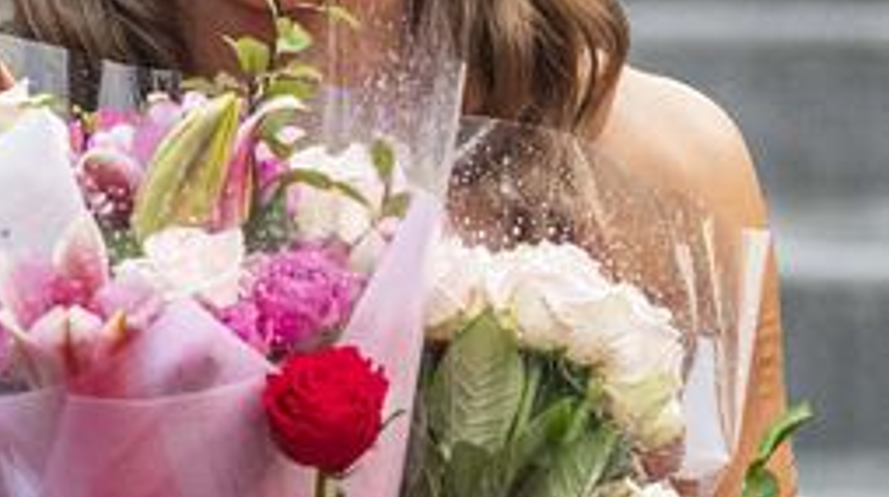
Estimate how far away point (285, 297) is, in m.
5.37
